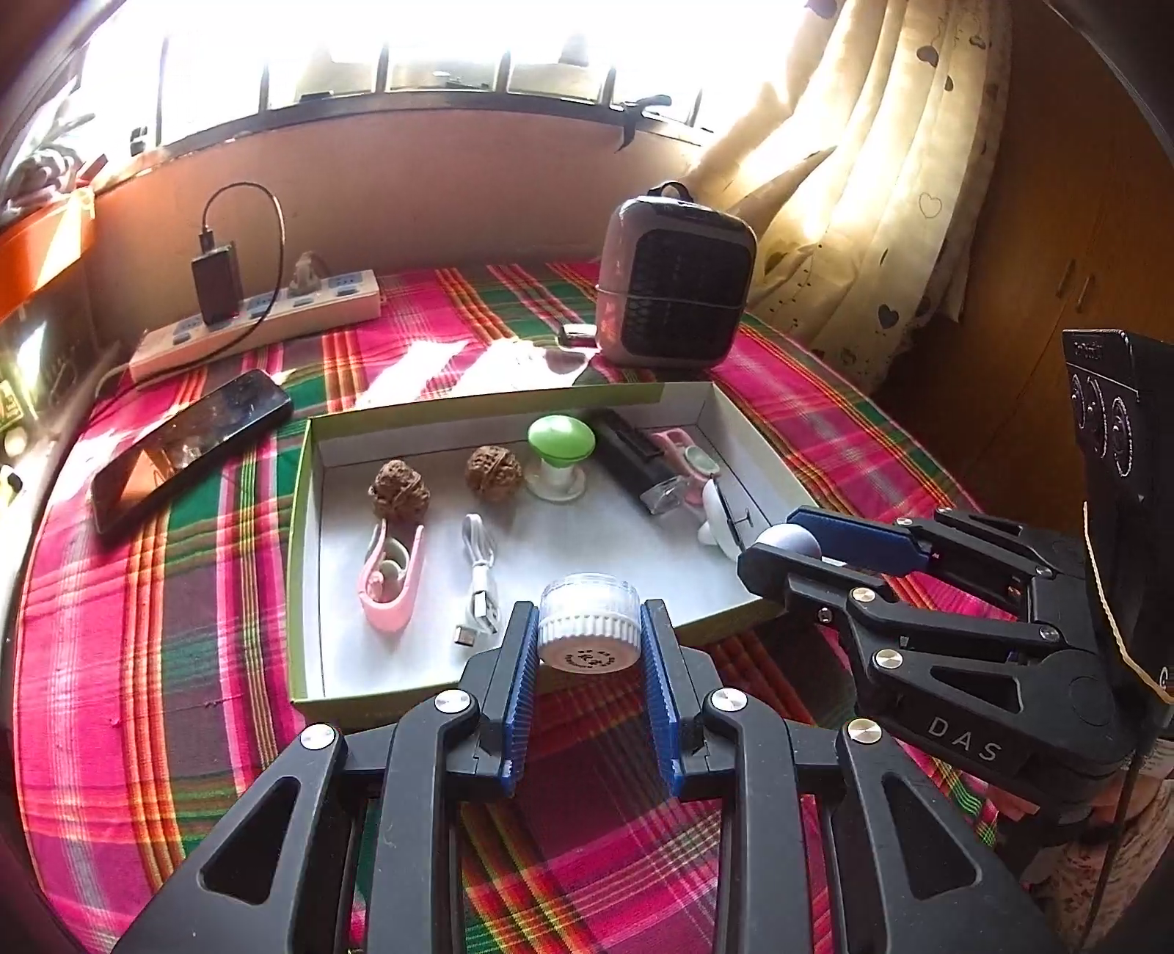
the white ribbed cap at (588, 614) width: 2.5 centimetres
the black phone at (221, 435) vs the pink clip at (389, 588) nearer: The pink clip
camera-to-white ribbed cap at (588, 614) distance: 10.6 centimetres
